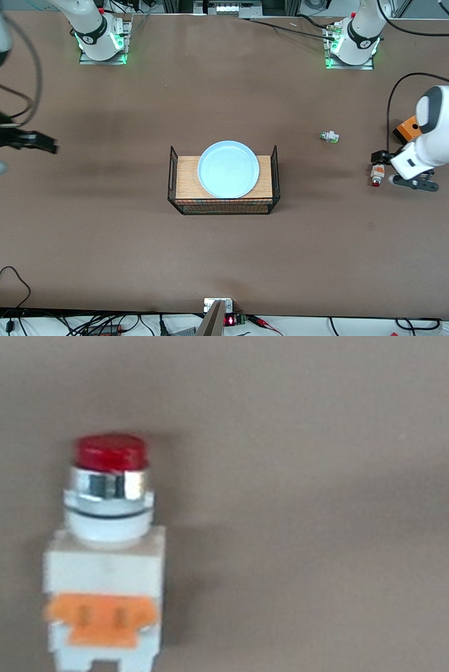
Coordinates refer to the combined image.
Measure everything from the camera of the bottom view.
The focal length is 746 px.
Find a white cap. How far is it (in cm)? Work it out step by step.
Location: (108, 528)
Edges: (70, 528), (150, 524)
Size in pixels = √((150 - 70)² + (528 - 524)²) = 80 px
Physical size ≈ 2.6 cm
Depth = focal length · physical size / size in pixels = 746 · 2.6 / 80 = 24.2 cm
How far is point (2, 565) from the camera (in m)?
0.268
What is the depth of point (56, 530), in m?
0.265
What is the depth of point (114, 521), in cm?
24.2
